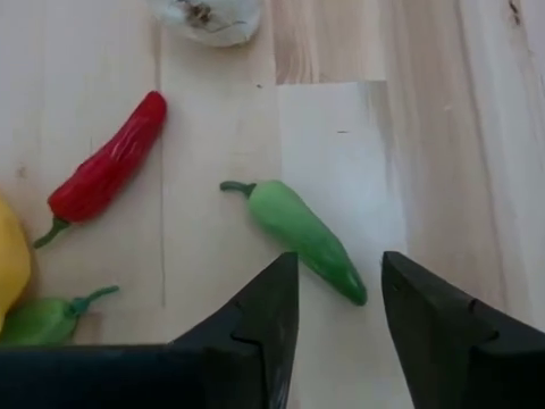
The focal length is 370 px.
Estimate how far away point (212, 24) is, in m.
0.121
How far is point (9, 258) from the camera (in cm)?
10.7
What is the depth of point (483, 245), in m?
0.135
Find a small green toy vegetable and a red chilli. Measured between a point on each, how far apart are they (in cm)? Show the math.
Small green toy vegetable: at (282, 214), depth ≈ 12.1 cm
Red chilli: at (82, 198), depth ≈ 12.0 cm
Difference in the image plane ≈ 6.6 cm
Depth difference = 12.1 - 12.0 = 0.1 cm
Total distance = √(difference in the image plane² + depth difference²) = √(6.6² + 0.1²) = 6.6 cm
